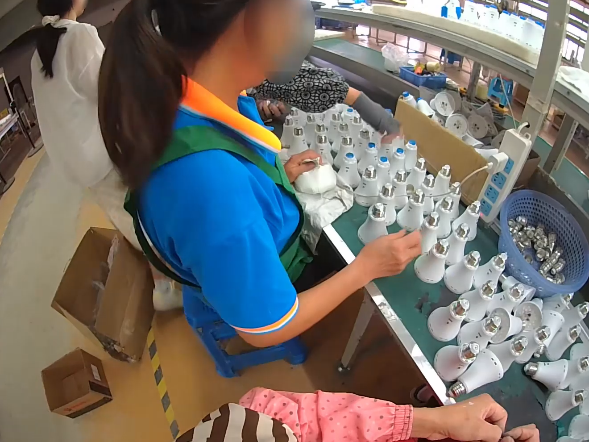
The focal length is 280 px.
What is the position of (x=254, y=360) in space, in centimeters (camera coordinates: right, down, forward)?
(-15.4, 52.8, 93.9)

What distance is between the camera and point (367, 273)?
447mm

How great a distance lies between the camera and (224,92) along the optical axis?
294mm

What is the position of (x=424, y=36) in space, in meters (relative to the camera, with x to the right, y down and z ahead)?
(0.350, -0.500, 0.556)

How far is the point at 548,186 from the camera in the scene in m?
0.575

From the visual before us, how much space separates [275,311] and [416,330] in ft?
0.847

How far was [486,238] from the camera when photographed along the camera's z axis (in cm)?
54.4

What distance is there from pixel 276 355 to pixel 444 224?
0.760 metres

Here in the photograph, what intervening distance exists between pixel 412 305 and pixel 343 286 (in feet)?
0.469

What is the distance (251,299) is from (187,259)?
92 mm

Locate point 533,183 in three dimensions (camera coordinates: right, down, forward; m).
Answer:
(0.752, -0.117, 0.611)

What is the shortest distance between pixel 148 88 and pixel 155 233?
17.0 centimetres

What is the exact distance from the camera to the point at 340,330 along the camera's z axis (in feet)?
3.483

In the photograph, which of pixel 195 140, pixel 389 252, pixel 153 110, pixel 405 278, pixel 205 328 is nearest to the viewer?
pixel 153 110

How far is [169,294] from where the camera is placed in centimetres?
117.1

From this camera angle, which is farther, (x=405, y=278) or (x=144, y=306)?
(x=144, y=306)

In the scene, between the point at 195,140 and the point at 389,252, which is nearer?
the point at 195,140

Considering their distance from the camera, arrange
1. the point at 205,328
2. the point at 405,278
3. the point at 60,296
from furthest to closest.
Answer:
1. the point at 60,296
2. the point at 205,328
3. the point at 405,278

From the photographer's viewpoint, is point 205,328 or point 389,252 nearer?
point 389,252

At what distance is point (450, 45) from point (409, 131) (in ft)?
0.965

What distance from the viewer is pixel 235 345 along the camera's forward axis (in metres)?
0.835

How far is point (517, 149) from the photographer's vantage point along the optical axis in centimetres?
38.6

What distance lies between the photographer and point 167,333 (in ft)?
3.905
